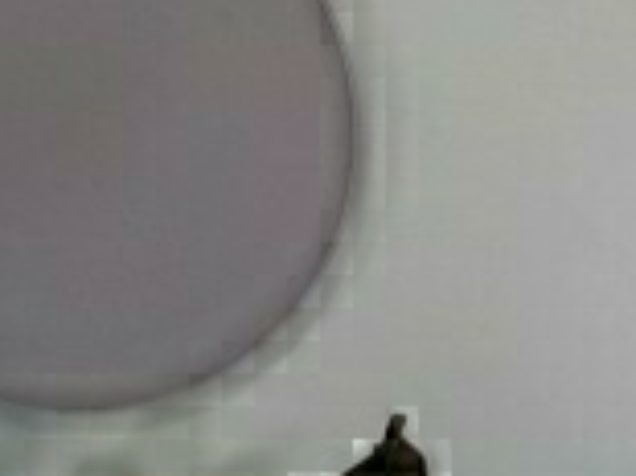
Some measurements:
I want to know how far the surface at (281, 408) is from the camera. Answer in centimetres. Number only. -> 55.9
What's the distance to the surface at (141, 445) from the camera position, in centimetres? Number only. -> 55.7
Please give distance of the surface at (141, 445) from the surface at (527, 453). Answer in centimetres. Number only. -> 17.1
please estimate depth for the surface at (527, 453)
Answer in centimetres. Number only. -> 55.8
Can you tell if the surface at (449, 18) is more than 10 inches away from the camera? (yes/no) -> yes
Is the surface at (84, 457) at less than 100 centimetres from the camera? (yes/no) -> yes
